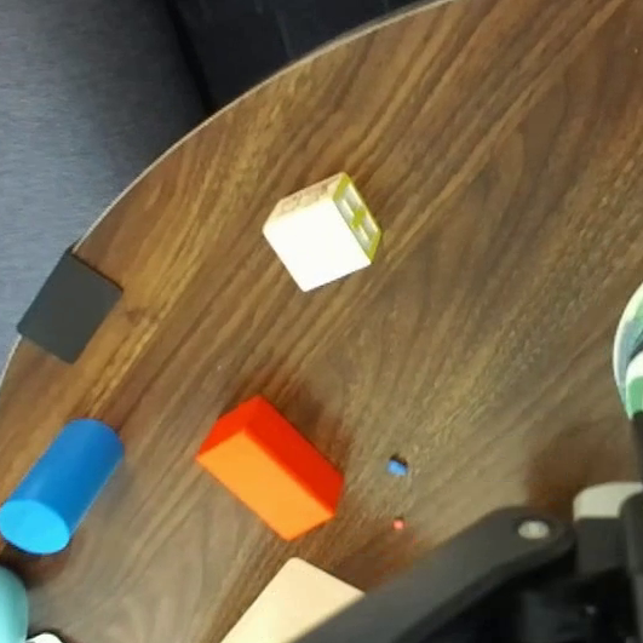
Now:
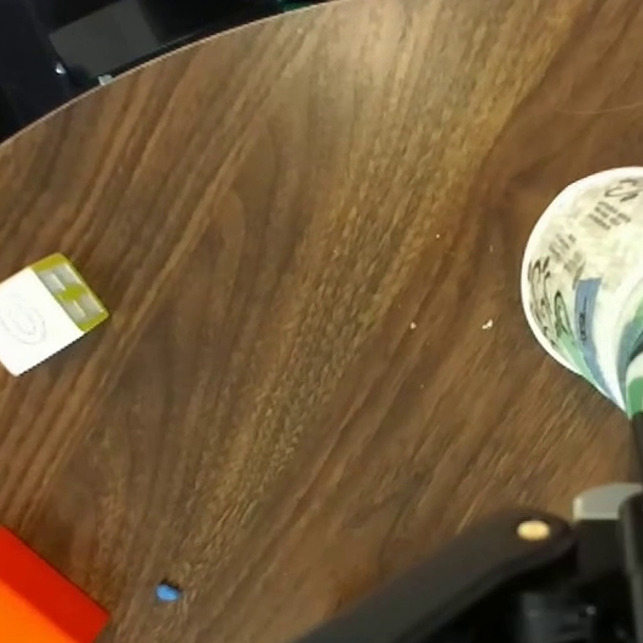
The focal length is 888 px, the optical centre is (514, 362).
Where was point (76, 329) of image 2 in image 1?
[364, 256]
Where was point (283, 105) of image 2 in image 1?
[583, 55]
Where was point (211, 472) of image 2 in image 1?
[450, 376]
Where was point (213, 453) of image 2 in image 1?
[455, 361]
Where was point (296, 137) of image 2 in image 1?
[589, 87]
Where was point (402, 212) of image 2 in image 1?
out of view
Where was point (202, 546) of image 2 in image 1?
[431, 434]
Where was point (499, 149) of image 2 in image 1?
out of view
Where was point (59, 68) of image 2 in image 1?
out of view
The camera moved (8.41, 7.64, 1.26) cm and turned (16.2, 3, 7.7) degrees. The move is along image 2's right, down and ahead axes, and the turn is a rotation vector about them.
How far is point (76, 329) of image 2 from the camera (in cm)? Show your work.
Match in image 1: (364, 256)
Lens distortion: small
Without the rotation = (364, 256) rotated by (-16.2, -3, -7.7) degrees = (318, 533)
Parallax in x = 318 − 76 = 242 px
Pixels from centre = 318 − 514 = -196 px
Depth = (focal length × move right − pixels from centre × move ahead) / parallax = (888 × 8.41 − (-196) × 1.26) / 242 = (7468.08 − (-246.96)) / 242 = 7715.04 / 242 = 31.9 cm
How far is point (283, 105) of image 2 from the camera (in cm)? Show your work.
Match in image 1: (583, 55)
Lens distortion: small
Without the rotation = (583, 55) rotated by (-16.2, -3, -7.7) degrees = (511, 314)
Parallax in x = 511 − 283 = 228 px
Pixels from centre = 511 − 514 = -3 px
Depth = (focal length × move right − pixels from centre × move ahead) / parallax = (888 × 8.41 − (-3) × 1.26) / 228 = (7468.08 − (-3.78)) / 228 = 7471.86 / 228 = 32.8 cm
